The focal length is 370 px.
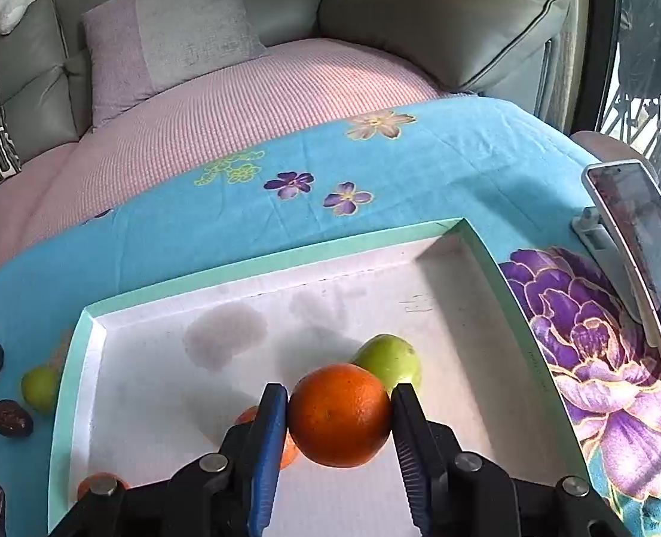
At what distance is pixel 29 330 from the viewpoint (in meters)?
0.282

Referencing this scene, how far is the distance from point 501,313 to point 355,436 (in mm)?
139

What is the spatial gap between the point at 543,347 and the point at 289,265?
0.566 ft

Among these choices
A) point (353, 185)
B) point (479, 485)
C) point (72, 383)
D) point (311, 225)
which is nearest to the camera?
point (479, 485)

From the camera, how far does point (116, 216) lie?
1.220ft

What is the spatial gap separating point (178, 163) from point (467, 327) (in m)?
0.407

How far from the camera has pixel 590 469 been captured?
0.462 ft

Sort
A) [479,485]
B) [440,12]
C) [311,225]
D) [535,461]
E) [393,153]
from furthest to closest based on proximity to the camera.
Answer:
[440,12], [393,153], [311,225], [535,461], [479,485]

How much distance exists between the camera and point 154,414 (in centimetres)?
20.5

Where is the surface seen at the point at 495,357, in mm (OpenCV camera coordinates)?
(98, 51, 197)

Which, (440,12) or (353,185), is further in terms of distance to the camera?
(440,12)

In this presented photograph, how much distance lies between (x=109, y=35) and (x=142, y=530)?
932 millimetres

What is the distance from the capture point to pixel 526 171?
12.02 inches

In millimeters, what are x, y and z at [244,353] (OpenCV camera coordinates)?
(-55, 54, 226)

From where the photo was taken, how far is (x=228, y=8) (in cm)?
63.5

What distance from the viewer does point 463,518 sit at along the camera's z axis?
6.1 cm

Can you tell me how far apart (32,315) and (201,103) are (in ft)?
1.355

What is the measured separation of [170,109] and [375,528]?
2.151ft

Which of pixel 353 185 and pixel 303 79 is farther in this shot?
pixel 303 79

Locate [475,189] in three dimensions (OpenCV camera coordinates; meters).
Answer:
(0.126, -0.071, 0.297)

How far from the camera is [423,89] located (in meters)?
0.496

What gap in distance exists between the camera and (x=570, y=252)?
23.3cm

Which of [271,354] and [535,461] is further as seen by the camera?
[271,354]
